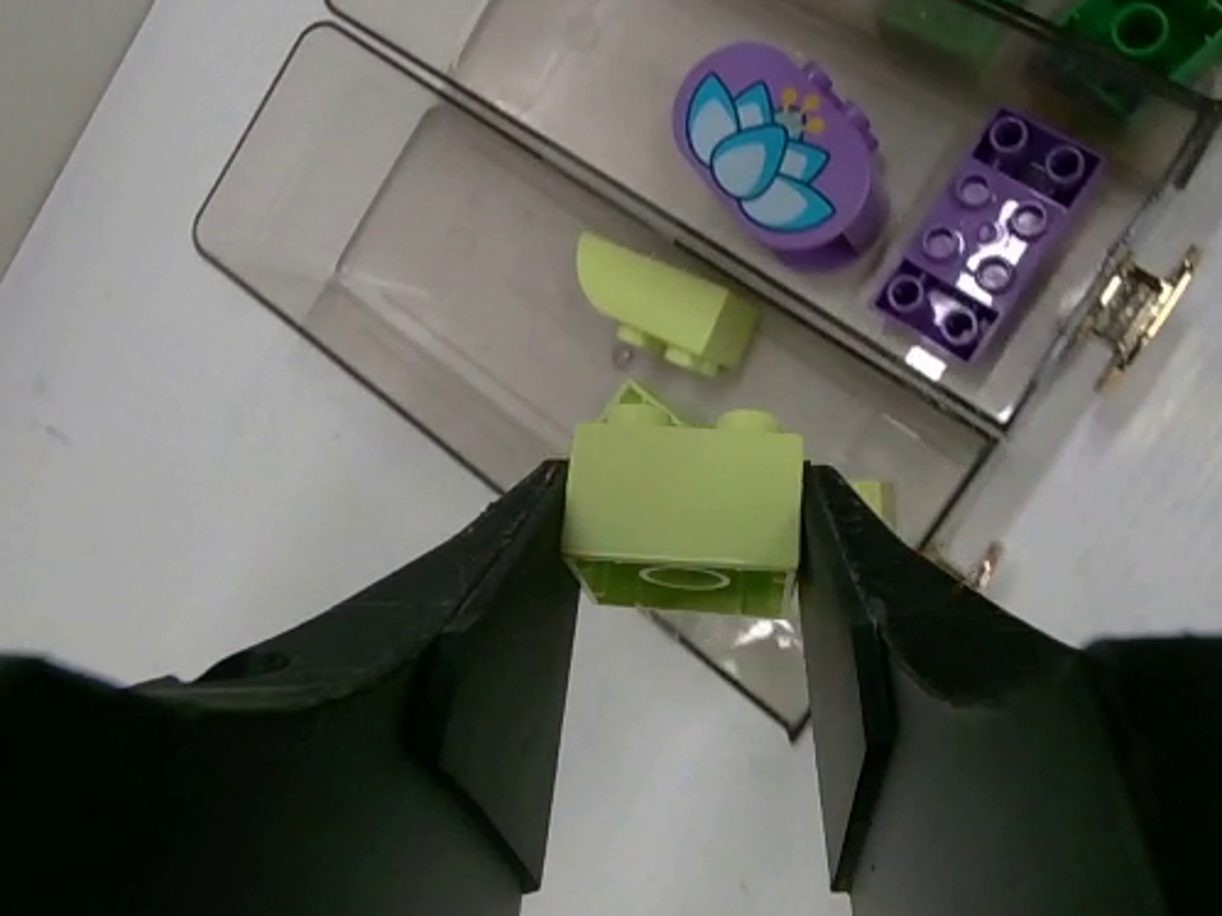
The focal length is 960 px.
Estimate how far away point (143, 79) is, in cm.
37.4
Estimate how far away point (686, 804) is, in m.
0.28
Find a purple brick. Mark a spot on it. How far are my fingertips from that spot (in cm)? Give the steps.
Where the fingertips would meet: at (684, 483), depth ≈ 14.9 cm
Purple brick: at (995, 229), depth ≈ 24.5 cm
Ahead = object depth - fingertip depth = 24.5 - 14.9 = 9.6 cm
Right of the fingertips ≈ 7.6 cm
Down from the fingertips ≈ -5.4 cm
Total distance = √(ahead² + right² + down²) = √(9.6² + 7.6² + (-5.4)²) = 13.4 cm
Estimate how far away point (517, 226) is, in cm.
31.4
